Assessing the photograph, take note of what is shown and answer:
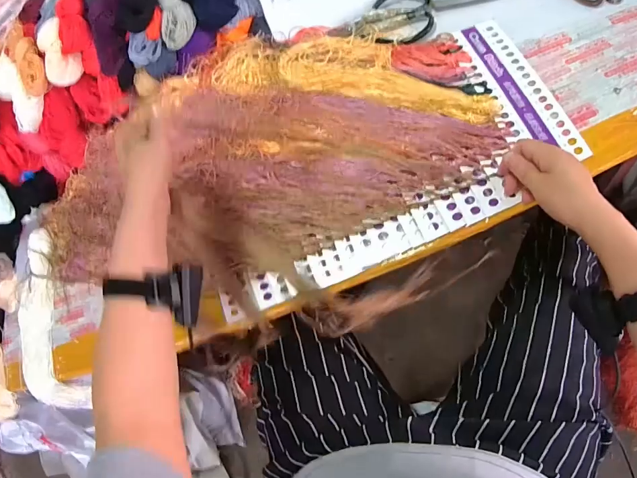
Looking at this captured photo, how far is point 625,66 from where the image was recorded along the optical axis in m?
0.396

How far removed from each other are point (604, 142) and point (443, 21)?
29.0 centimetres

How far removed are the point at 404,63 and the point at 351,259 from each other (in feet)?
0.865

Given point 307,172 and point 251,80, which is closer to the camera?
point 307,172

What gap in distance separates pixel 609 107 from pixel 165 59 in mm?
606

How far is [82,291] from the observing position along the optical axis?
0.649 meters

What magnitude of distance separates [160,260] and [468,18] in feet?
1.679

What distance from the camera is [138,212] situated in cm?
35.7

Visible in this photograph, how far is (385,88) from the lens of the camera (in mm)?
492

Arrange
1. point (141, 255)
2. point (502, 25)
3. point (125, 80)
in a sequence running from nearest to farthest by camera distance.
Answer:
point (141, 255) → point (502, 25) → point (125, 80)

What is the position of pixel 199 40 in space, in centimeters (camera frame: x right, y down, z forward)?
(-18.1, -28.0, 53.6)

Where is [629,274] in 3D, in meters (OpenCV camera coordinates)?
(0.266, 0.041, 0.286)

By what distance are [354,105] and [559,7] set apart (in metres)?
0.347

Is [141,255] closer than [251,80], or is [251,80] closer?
[141,255]

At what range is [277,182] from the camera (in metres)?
0.508

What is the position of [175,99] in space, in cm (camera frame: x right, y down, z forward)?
(-21.7, -19.8, 56.3)

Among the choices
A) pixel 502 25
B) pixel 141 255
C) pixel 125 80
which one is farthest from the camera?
pixel 125 80

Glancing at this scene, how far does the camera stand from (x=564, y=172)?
32.9 cm

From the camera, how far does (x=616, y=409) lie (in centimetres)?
72.5

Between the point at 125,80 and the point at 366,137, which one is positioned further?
the point at 125,80

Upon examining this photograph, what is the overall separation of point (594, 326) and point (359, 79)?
16.06 inches

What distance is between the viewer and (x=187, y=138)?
1.834 ft

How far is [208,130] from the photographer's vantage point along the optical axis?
0.552 m
